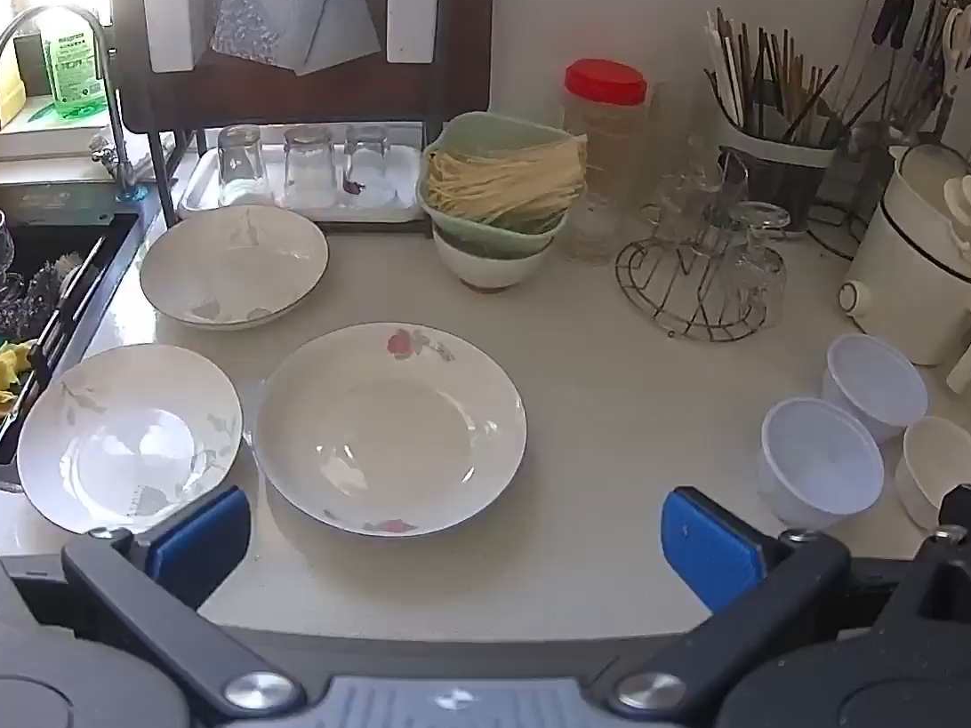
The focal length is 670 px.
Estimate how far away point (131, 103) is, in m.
0.66
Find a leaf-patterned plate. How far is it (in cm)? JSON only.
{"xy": [134, 432], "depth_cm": 49.2}
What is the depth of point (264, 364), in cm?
56.0
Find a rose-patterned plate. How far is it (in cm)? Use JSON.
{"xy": [386, 428], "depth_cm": 51.7}
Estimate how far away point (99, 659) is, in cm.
5.8
